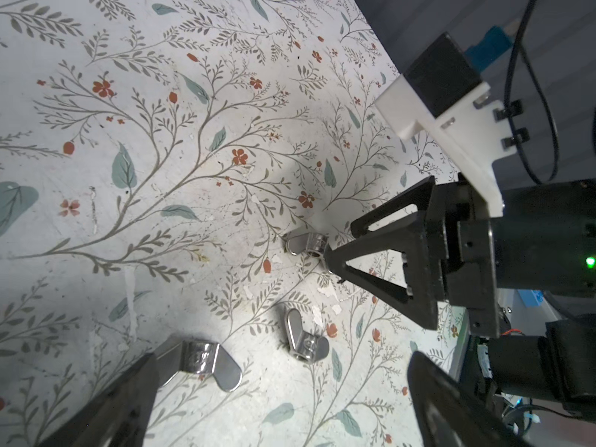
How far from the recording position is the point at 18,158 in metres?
0.13

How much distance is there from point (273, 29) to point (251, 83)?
0.328 ft

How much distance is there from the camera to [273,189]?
23.4cm

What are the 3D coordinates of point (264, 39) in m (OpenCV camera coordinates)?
(-0.040, -0.199, 0.289)

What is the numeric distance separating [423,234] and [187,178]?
0.17m

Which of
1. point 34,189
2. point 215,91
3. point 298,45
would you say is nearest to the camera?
point 34,189

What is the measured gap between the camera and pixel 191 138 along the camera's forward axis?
0.20 m

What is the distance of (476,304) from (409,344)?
0.507 ft

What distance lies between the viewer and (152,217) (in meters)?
0.17

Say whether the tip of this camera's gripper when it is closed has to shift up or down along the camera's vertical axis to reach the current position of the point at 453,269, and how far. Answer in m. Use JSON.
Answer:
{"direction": "up", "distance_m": 0.026}

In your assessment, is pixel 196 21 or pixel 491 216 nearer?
pixel 491 216

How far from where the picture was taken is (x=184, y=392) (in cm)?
14.9

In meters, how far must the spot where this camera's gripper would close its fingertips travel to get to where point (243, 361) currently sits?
0.10

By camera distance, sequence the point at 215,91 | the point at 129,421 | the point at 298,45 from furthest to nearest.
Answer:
the point at 298,45 → the point at 215,91 → the point at 129,421

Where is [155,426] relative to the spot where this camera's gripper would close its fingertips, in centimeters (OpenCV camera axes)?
(-7.4, 5.6, 4.3)

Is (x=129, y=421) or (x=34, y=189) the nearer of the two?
(x=129, y=421)

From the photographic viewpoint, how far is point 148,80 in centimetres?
19.4

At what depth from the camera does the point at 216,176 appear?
0.20 m

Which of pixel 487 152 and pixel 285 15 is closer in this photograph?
pixel 487 152

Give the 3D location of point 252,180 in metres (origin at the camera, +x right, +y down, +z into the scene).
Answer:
(-0.042, -0.036, 0.223)

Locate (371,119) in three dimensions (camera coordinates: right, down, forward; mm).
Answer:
(105, -141, 371)

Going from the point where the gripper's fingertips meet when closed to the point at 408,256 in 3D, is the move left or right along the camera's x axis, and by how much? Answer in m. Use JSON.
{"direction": "right", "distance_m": 0.074}

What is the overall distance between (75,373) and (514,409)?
0.46 meters

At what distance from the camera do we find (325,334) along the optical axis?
0.22 meters

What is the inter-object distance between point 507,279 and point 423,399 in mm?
109

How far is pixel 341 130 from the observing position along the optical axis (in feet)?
1.06

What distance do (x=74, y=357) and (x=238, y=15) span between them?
1.064 feet
